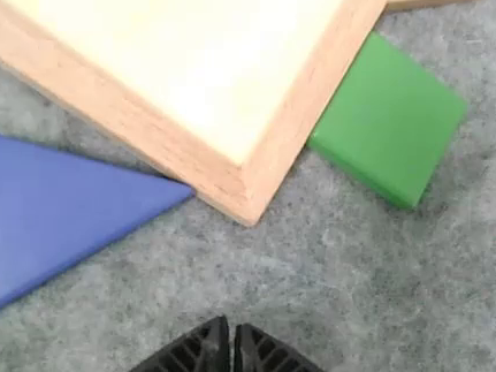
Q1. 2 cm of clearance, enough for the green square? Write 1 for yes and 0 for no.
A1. 0

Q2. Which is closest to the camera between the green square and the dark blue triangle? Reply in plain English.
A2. That's the dark blue triangle.

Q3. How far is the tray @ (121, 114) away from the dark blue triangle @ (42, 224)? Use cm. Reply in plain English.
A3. Around 3.2 cm, point to point.

